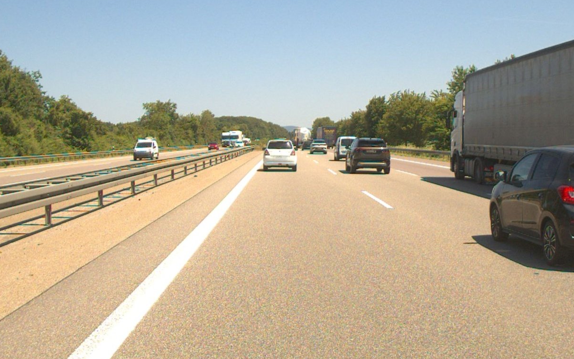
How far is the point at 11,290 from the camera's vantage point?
7907mm

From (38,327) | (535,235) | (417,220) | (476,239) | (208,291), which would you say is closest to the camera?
(38,327)

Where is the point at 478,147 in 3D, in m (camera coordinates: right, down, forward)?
(7.24, -1.15, 28.82)

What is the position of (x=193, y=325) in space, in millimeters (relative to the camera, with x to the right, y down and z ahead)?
(-768, 1142, 6394)

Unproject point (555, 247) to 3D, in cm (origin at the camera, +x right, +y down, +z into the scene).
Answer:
(345, 83, 983)

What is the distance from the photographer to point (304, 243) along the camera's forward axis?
454 inches

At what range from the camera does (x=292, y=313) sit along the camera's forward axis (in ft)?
22.8

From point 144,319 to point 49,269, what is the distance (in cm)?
309

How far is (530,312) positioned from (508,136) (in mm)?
18908

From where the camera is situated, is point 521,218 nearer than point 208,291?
No

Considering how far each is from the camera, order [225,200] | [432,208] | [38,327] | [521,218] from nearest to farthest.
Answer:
[38,327]
[521,218]
[432,208]
[225,200]

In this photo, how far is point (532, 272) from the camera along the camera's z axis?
9.16m

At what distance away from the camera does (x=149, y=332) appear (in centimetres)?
621

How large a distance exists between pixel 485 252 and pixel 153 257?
14.9ft

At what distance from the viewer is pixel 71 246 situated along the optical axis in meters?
11.1

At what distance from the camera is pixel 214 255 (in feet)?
34.0

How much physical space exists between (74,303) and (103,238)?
4769 millimetres

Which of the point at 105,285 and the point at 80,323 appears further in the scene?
the point at 105,285

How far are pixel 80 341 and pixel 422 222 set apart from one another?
374 inches

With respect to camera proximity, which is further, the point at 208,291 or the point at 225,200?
the point at 225,200

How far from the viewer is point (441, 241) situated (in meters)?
11.8

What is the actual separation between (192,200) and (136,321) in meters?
12.7

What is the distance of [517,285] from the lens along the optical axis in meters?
8.25
